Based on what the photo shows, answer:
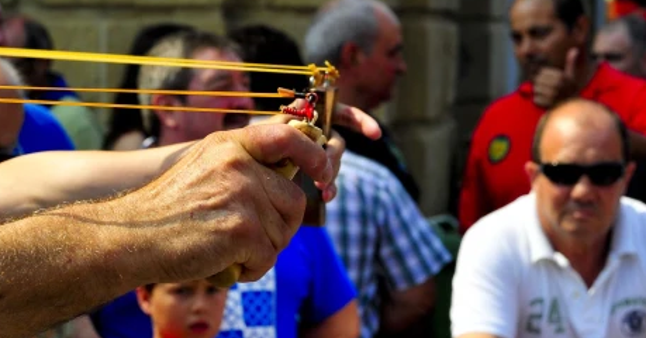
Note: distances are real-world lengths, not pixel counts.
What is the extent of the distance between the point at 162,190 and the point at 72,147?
3211 mm

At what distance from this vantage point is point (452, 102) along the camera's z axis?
8.88 metres

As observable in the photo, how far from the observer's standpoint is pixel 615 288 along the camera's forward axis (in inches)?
177

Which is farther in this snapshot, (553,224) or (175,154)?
(553,224)

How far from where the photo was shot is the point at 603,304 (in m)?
4.48

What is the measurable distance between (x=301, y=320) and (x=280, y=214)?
2.68m

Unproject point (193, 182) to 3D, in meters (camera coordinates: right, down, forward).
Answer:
(-0.16, 0.02, 2.07)

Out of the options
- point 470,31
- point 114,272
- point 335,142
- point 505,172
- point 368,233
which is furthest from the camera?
point 470,31

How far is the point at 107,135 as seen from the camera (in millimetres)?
5751

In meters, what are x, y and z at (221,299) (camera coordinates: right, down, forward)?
(-0.25, 0.33, 4.13)

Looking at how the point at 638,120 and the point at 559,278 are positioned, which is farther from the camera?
the point at 638,120

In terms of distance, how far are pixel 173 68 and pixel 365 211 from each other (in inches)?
34.9

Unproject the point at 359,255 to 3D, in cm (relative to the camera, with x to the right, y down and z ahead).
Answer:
(12, 28, 529)

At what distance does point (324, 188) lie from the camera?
96.1 inches

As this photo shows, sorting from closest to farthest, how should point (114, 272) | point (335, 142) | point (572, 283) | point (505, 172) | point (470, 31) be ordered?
1. point (114, 272)
2. point (335, 142)
3. point (572, 283)
4. point (505, 172)
5. point (470, 31)

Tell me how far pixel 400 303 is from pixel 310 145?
11.0 ft

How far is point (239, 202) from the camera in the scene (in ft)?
6.79

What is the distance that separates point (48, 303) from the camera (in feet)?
6.47

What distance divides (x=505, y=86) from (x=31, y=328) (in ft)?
30.0

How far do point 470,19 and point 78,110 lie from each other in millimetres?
4413

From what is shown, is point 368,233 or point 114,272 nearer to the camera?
point 114,272

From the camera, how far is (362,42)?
20.0 feet

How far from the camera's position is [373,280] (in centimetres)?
539
